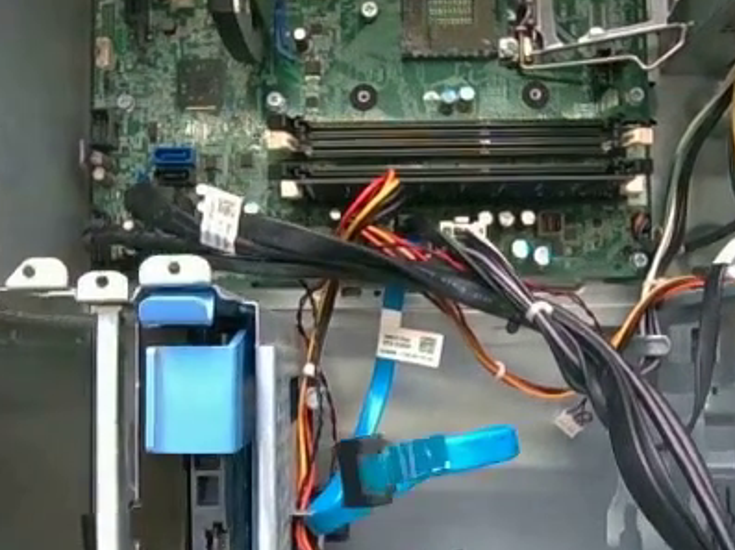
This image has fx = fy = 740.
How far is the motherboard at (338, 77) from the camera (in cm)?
32.5
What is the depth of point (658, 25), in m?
0.295
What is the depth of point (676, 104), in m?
0.330
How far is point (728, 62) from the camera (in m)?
0.318
